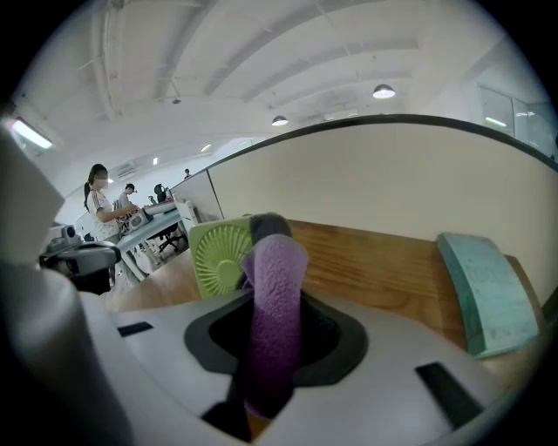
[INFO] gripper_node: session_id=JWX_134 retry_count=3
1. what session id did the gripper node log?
JWX_134
2. camera to the spot at pixel (x=234, y=207) distance pls
Roughly 2.2 ft from the viewpoint.
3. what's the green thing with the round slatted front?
It looks like a small fan.
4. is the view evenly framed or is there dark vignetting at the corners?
Dark vignetting at the corners, fisheye style
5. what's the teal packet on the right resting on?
It's resting on the wooden tabletop.
6. What's the length of the vector from the spot at pixel (x=294, y=114) to the cloth at (x=275, y=295)?
About 21.1 ft, straight-line.
